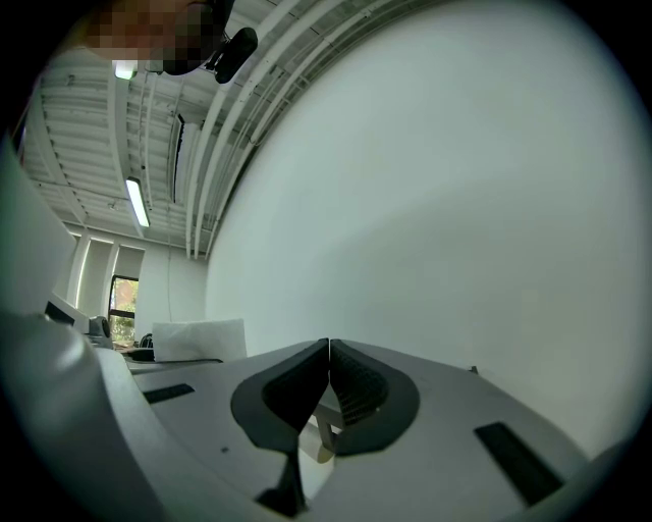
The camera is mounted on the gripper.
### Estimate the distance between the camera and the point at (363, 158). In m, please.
0.250 metres

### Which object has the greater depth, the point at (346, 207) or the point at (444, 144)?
the point at (346, 207)

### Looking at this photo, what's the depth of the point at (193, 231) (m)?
2.242 metres

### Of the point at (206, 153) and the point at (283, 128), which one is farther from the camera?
the point at (206, 153)

